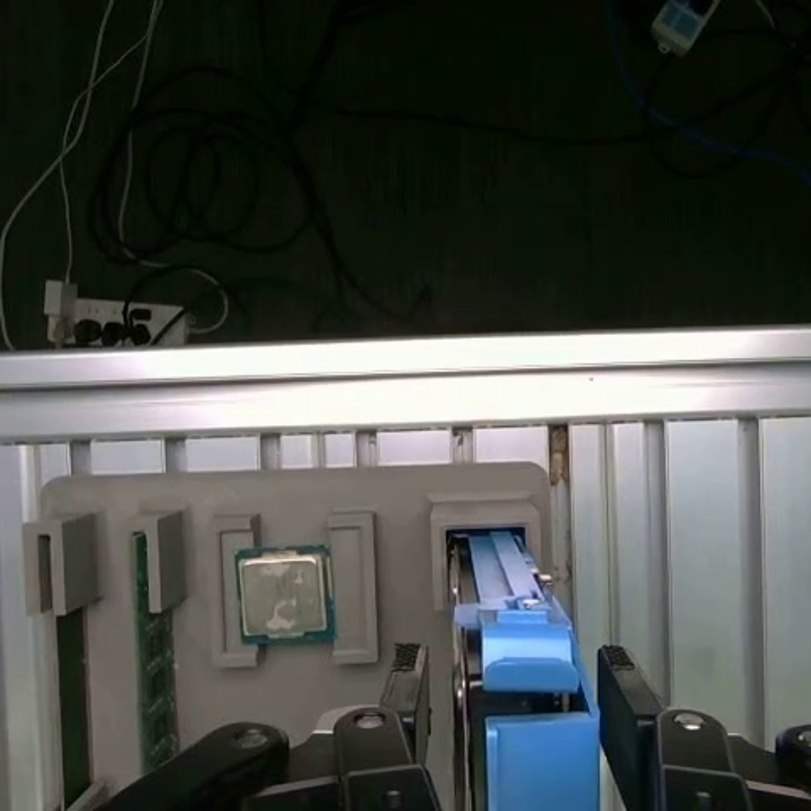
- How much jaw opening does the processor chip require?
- 3.5 centimetres or so.
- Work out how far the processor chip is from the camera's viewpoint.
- Depth: 25.8 centimetres.
